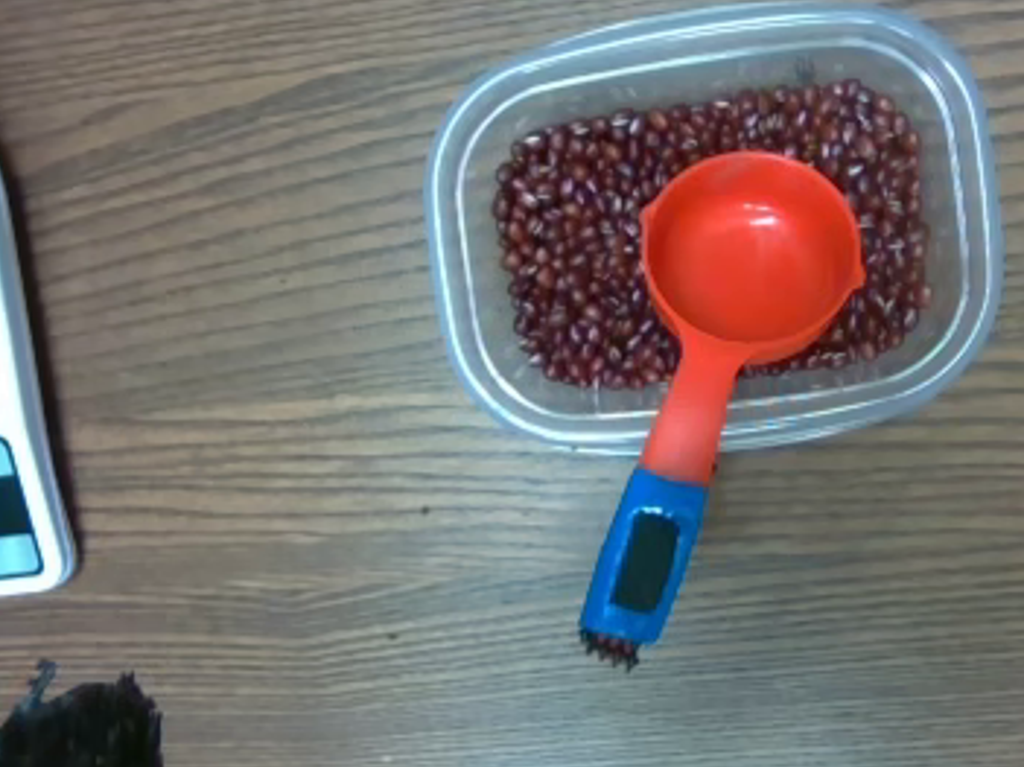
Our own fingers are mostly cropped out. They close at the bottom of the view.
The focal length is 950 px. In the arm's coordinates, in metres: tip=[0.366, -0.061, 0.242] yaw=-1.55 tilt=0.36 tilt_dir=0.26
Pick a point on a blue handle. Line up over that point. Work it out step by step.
Blue handle: at (643, 564)
Spot straight below the gripper: (683, 468)
Gap right in the image ≈ -0.011 m
Gap up in the image ≈ -0.025 m
Image right, in the arm's axes = (cos(yaw), sin(yaw)) = (cos(-1.55), sin(-1.55)) = (0.021, -1.000)
Image up, in the arm's axes = (-sin(yaw), cos(yaw)) = (1.000, 0.021)
Move = gap right × image right + gap up × image up = -0.011 × (0.021, -1.000) + (-0.025) × (1.000, 0.021) = (-0.025, 0.010) m
New position = tip + move = (0.366, -0.061) + (-0.025, 0.010) = (0.341, -0.051) m
Length of the move = √((-0.025)² + 0.010²) = 0.027 m
Already lined up (within 0.02 m)? 0.027 ≥ 0.02, so no
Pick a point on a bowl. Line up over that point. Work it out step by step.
Bowl: at (687, 56)
Spot straight below the gripper: (683, 468)
Gap right in the image ≈ -0.001 m
Gap up in the image ≈ 0.116 m
Image right, in the arm's axes = (cos(yaw), sin(yaw)) = (cos(-1.55), sin(-1.55)) = (0.021, -1.000)
Image up, in the arm's axes = (-sin(yaw), cos(yaw)) = (1.000, 0.021)
Move = gap right × image right + gap up × image up = -0.001 × (0.021, -1.000) + 0.116 × (1.000, 0.021) = (0.116, 0.003) m
New position = tip + move = (0.366, -0.061) + (0.116, 0.003) = (0.482, -0.058) m
Length of the move = √(0.116² + 0.003²) = 0.116 m
Already lined up (within 0.02 m)? 0.116 ≥ 0.02, so no
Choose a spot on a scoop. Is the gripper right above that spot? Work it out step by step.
Scoop: at (754, 234)
Spot straight below the gripper: (683, 468)
Gap right in the image ≈ 0.019 m
Gap up in the image ≈ 0.067 m
Image right, in the arm's axes = (cos(yaw), sin(yaw)) = (cos(-1.55), sin(-1.55)) = (0.021, -1.000)
Image up, in the arm's axes = (-sin(yaw), cos(yaw)) = (1.000, 0.021)
Move = gap right × image right + gap up × image up = 0.019 × (0.021, -1.000) + 0.067 × (1.000, 0.021) = (0.067, -0.018) m
New position = tip + move = (0.366, -0.061) + (0.067, -0.018) = (0.433, -0.079) m
Length of the move = √(0.067² + (-0.018)²) = 0.069 m
Lined up (within 0.02 m)? 0.069 ≥ 0.02, so no
